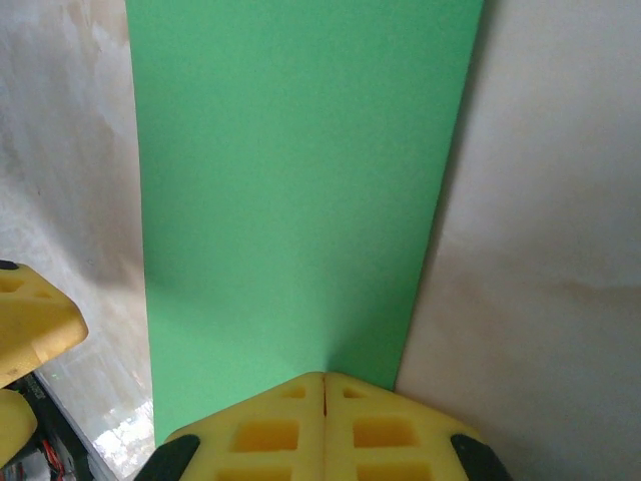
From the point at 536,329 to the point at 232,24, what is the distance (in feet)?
0.264

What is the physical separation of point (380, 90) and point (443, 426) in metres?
0.057

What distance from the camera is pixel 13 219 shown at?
0.838 ft

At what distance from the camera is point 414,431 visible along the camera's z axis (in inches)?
2.63

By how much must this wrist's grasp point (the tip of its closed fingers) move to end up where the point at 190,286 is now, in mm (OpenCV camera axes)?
(-41, -22, 29)

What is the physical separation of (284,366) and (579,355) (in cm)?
6.7

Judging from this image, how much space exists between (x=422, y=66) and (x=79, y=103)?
134 millimetres

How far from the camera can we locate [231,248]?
103mm

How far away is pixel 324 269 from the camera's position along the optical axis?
0.273ft

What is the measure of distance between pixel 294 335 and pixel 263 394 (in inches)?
0.76

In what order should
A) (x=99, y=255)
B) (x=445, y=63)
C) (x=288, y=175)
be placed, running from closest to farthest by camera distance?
(x=445, y=63) < (x=288, y=175) < (x=99, y=255)

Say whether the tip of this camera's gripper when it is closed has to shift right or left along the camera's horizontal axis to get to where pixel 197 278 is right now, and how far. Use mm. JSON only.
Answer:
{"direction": "left", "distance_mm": 38}

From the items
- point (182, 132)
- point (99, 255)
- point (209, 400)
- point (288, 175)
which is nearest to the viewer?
point (288, 175)

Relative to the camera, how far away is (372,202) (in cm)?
7.1

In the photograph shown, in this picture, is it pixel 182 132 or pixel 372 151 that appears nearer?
pixel 372 151

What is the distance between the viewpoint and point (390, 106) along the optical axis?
2.48 inches

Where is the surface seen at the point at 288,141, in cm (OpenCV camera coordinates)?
(-0.6, -2.1, 8.0)

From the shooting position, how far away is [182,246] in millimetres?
119

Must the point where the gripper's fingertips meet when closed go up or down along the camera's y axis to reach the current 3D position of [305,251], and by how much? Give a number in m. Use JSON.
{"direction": "up", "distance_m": 0.034}

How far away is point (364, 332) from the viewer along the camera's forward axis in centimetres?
8.1

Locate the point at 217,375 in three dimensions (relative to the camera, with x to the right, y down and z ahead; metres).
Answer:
(-0.033, 0.042, 0.127)

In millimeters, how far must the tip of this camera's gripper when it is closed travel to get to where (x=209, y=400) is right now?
61

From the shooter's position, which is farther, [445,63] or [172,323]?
[172,323]

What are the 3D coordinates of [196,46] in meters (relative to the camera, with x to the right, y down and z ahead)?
(-0.029, -0.046, 0.090)

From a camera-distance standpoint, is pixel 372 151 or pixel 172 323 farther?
pixel 172 323

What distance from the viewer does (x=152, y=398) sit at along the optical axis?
0.176 meters
